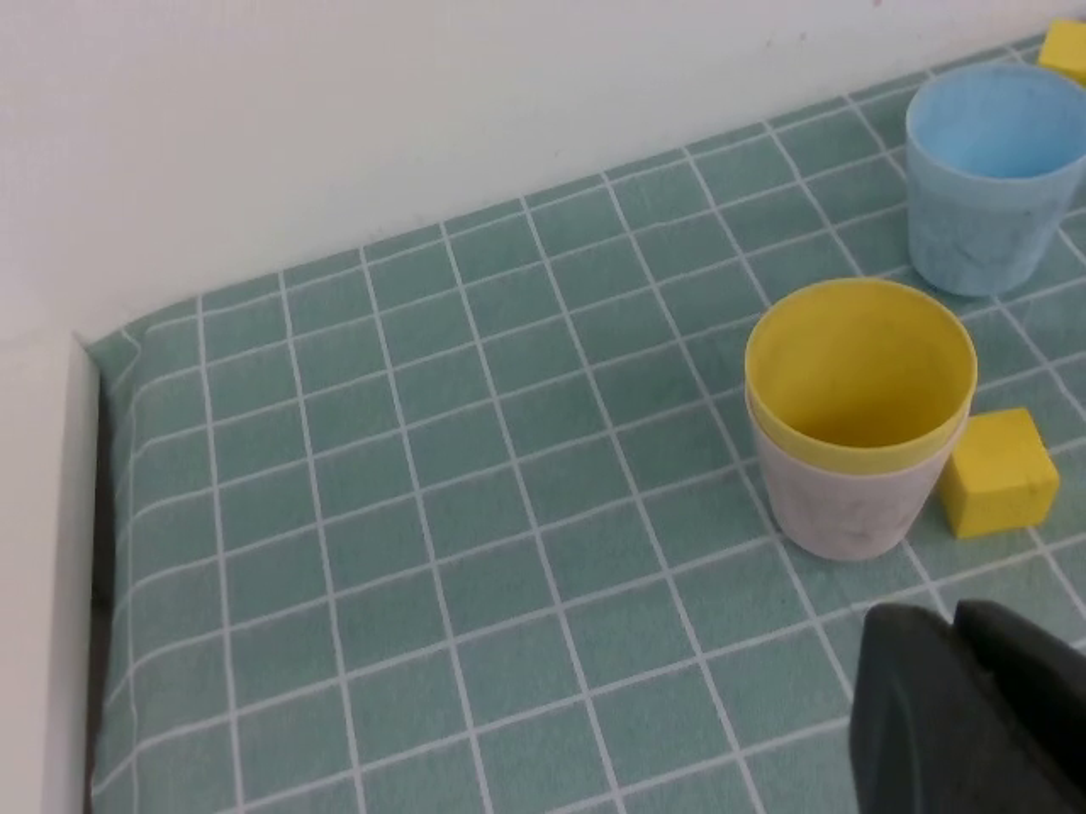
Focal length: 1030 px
Operator: In photo terms, if a rope tied to the light blue cup at column 996, row 131 is pulled rightwards, does the light blue cup at column 996, row 131 move away from the centre or toward the centre?
Robot: away from the centre
Operator: Compared with the spot now at the image centre, does the yellow cup at column 861, row 365 slip out of the picture earlier or later when the camera turns left?
Robot: earlier
